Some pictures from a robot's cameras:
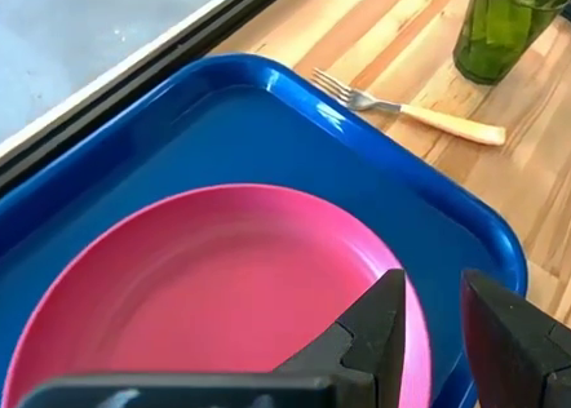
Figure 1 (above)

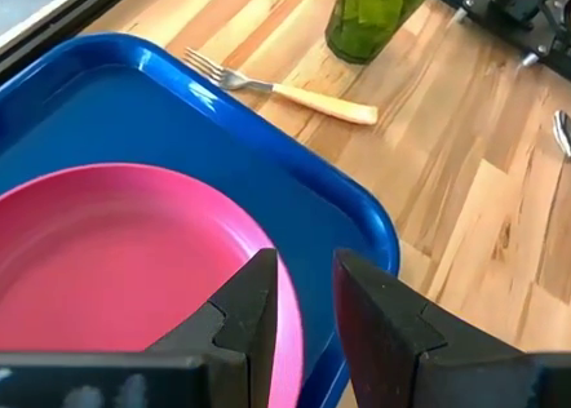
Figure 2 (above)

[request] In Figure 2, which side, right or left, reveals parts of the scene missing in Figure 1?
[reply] right
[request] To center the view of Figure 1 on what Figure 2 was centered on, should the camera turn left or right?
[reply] right
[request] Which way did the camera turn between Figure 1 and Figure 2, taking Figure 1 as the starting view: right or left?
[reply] right
